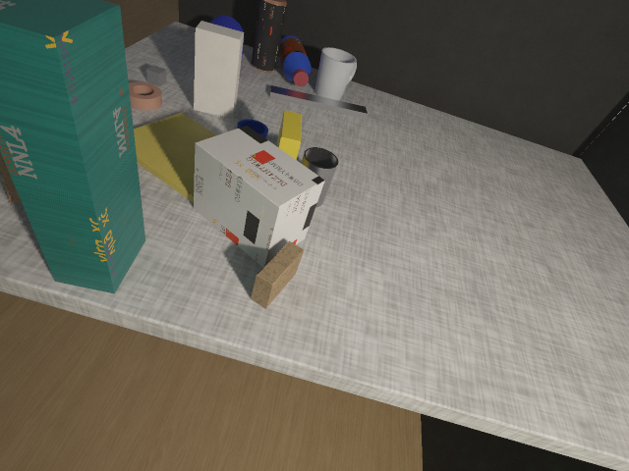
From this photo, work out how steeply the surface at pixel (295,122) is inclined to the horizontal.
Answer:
1°
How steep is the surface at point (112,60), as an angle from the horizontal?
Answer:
90°
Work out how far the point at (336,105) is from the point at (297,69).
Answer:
0.107 m
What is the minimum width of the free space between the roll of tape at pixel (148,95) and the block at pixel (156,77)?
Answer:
0.034 m
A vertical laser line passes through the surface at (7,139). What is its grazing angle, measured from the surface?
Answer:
0°
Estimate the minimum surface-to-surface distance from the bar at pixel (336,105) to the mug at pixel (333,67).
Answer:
0.013 m
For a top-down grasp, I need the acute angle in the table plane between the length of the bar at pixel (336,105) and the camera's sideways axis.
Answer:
3°
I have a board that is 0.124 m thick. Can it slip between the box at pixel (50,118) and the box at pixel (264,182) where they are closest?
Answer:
no
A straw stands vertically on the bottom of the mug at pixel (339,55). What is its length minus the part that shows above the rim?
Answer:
0.078 m
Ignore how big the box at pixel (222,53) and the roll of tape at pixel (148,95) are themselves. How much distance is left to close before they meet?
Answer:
0.049 m
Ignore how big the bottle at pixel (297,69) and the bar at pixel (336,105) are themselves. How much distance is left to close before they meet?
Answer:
0.018 m
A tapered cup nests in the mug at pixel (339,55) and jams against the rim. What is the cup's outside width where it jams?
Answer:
0.065 m
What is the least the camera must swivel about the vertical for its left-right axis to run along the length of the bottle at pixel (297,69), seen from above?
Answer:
79°
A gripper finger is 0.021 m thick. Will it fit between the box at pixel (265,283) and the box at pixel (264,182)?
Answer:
no
